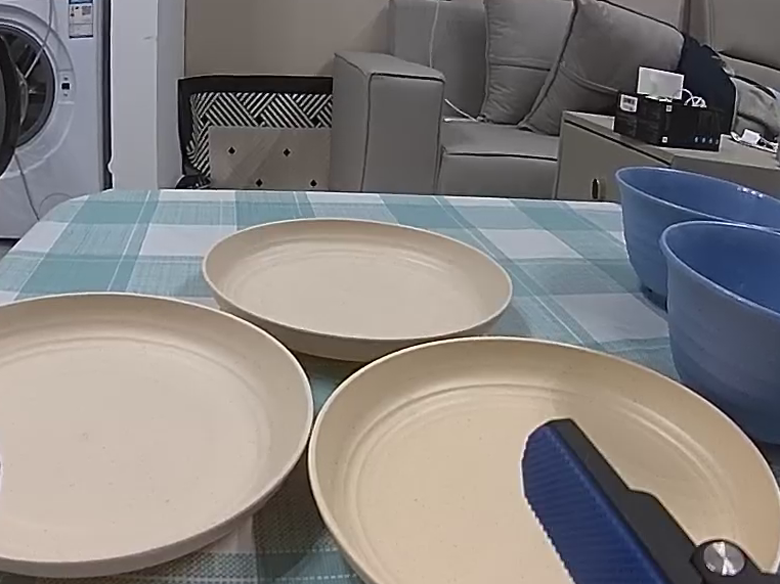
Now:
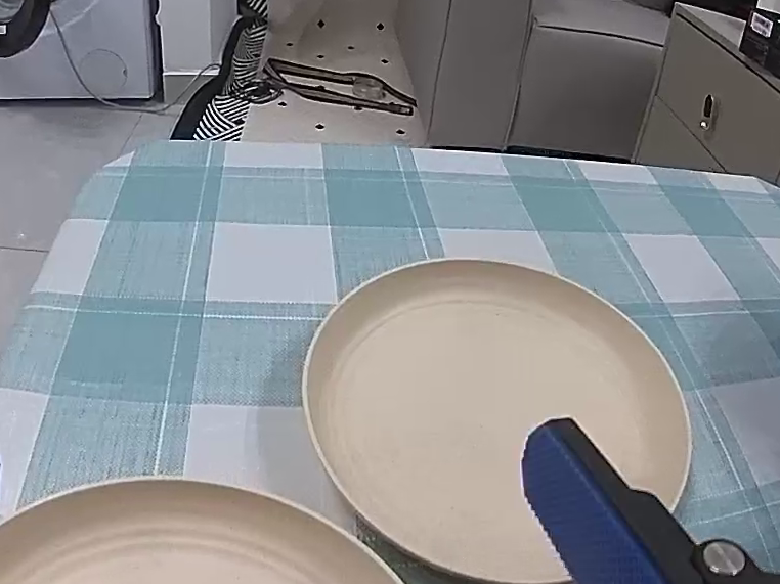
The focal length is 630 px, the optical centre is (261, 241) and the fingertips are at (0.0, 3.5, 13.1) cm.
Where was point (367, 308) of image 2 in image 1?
[259, 240]
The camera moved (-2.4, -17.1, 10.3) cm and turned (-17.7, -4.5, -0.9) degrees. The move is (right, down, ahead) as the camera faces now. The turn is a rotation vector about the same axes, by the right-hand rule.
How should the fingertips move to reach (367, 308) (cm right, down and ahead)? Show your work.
Match in image 1: (259, 240)
Lens distortion: small
Without the rotation = (259, 240) rotated by (17.7, 4.5, 0.9) degrees = (312, 39)
Parallax in y = 39 - 308 = -269 px
Pixels from centre = 39 - 241 = -202 px
Depth = (focal length × move down - pixels from centre × move ahead) / parallax = (630 × (-17.1) - (-202) × 10.3) / (-269) = (-10773 - (-2080.6)) / (-269) = -8692.4 / (-269) = 32.3 cm
Right of the camera ≈ 5.6 cm
Down from the camera ≈ 3.5 cm
Offset = (right, down, depth) - fingertips = (5.6, 3.5, 32.3) - (0.0, 3.5, 13.1) = (5.6, 0.0, 19.2) cm
Between the fingers? no
